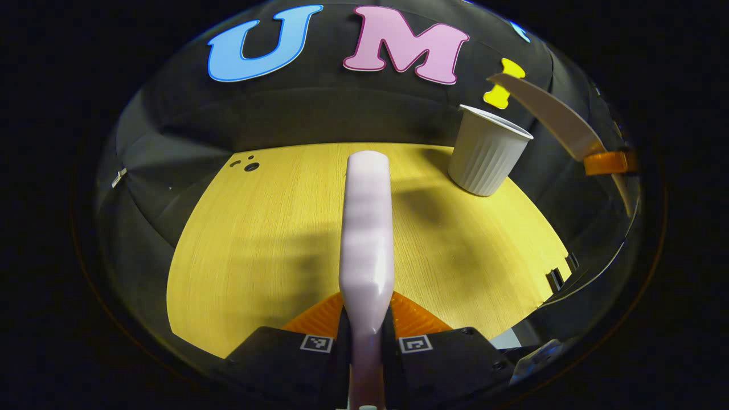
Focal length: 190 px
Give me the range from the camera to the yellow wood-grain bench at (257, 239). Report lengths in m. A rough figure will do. It's roughly 0.30 meters from the lens.
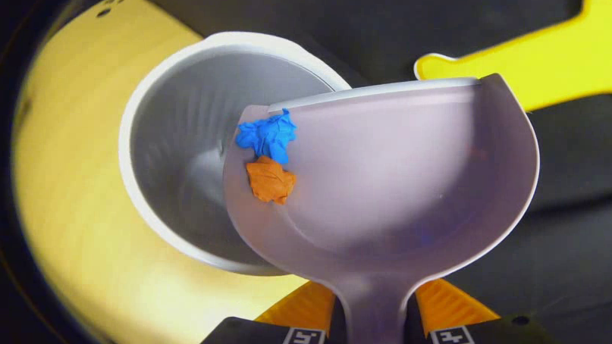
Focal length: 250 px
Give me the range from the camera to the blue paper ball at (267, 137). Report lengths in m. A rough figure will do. It's roughly 0.19 meters from the lens.
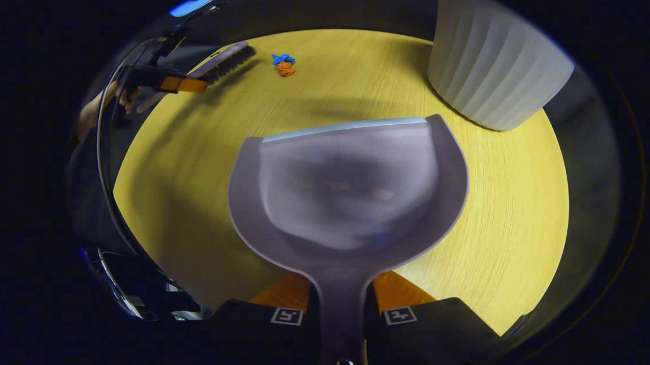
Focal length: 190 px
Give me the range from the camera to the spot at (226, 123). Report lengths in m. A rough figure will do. It's roughly 0.26 meters from the lens.
